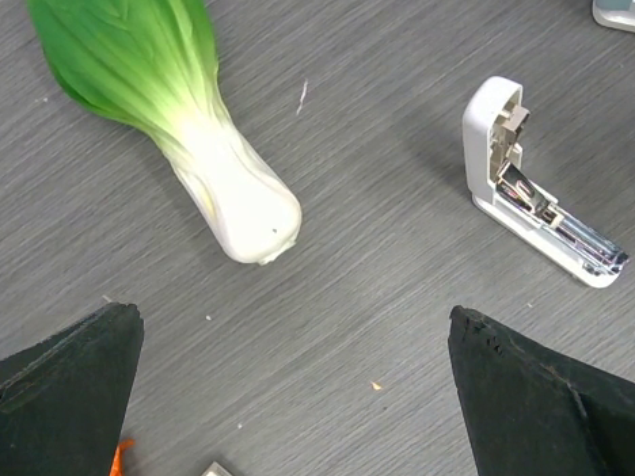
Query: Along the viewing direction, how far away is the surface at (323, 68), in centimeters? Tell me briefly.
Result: Seen from the camera, the surface at (323, 68) lies at a depth of 36.1 cm.
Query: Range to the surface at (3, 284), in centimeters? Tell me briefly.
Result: In this image, the depth of the surface at (3, 284) is roughly 34.9 cm.
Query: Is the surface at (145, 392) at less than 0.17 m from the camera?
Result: No
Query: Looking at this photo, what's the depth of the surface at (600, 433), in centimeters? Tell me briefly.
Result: From the lens, the surface at (600, 433) is about 7.6 cm away.
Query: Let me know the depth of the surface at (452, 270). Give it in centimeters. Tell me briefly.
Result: In camera coordinates, the surface at (452, 270) has a depth of 34.9 cm.
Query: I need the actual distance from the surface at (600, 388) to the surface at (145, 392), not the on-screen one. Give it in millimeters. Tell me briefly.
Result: The real-world distance between the surface at (600, 388) and the surface at (145, 392) is approximately 310 mm.
